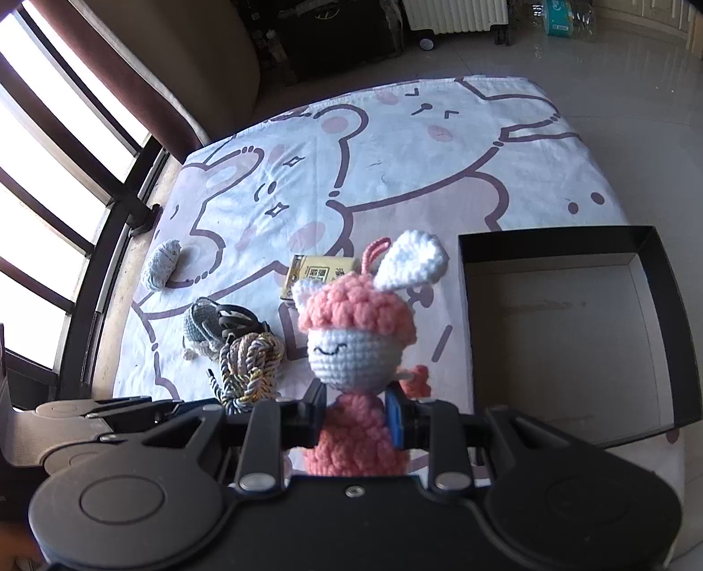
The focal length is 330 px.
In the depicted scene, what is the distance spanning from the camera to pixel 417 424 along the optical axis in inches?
3.58

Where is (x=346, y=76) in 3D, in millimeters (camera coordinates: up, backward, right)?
(690, -943, -18)

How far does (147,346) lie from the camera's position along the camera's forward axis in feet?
1.36

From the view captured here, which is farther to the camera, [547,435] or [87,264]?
[87,264]

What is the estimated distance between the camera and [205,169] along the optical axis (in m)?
0.58

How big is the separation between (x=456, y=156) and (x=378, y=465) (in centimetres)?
38.8

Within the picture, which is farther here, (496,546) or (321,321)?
(321,321)

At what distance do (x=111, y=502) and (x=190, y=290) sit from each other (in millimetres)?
435

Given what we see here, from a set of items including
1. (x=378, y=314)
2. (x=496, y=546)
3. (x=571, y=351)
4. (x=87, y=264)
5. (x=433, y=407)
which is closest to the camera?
(x=496, y=546)

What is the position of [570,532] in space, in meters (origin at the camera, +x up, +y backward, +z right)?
(-0.039, -0.034, 0.035)

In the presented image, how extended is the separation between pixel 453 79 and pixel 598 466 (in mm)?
585

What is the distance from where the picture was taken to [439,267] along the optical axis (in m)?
0.11

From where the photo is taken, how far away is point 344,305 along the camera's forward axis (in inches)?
4.96

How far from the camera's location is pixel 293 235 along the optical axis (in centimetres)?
40.8

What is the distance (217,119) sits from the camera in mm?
709

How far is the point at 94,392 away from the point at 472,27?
1465 millimetres

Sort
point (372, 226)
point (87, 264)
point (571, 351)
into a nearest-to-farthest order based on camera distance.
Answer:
point (571, 351) < point (372, 226) < point (87, 264)

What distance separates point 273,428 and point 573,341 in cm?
28.3

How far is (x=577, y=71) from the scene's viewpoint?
69.2 centimetres

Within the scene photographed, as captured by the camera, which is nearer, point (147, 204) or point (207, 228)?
point (207, 228)

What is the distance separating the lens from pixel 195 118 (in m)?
0.59

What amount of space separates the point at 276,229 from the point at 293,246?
0.04 m

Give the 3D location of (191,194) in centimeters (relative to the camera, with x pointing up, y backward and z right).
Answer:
(17.2, -55.6, -29.7)
